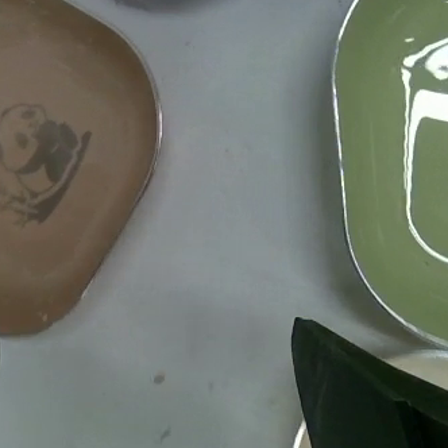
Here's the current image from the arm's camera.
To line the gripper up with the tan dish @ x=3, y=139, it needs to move 7.3 centimetres to the left.
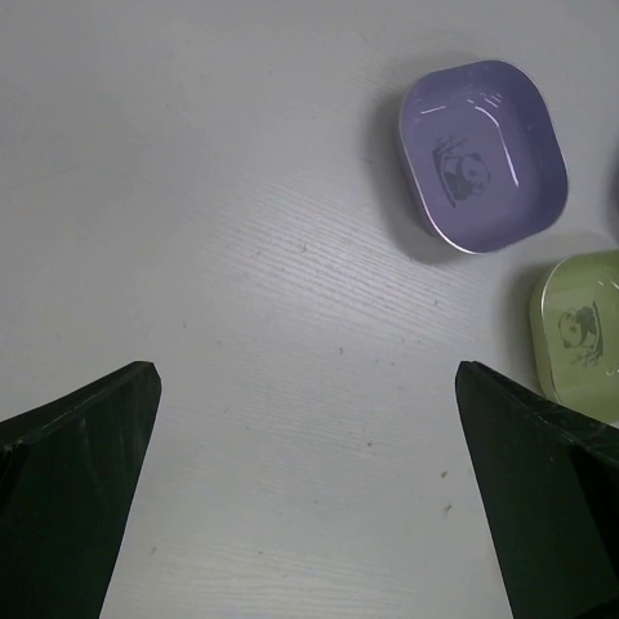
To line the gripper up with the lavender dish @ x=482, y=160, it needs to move 13.9 centimetres to the right.
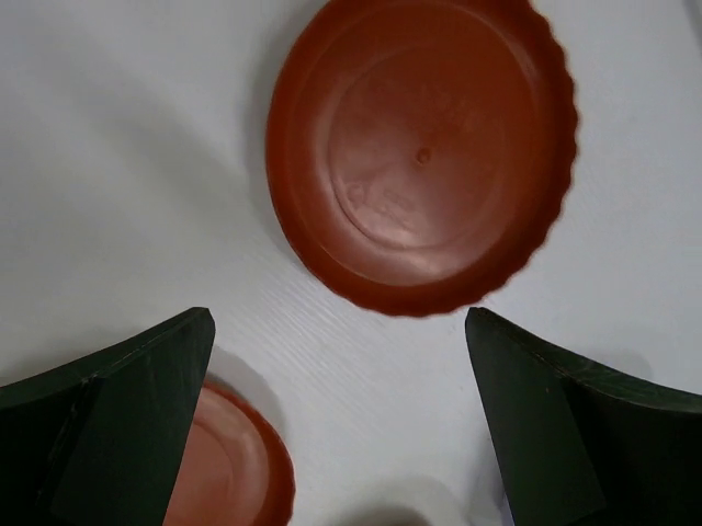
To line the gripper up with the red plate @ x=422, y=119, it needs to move 4.3 centimetres to the right.
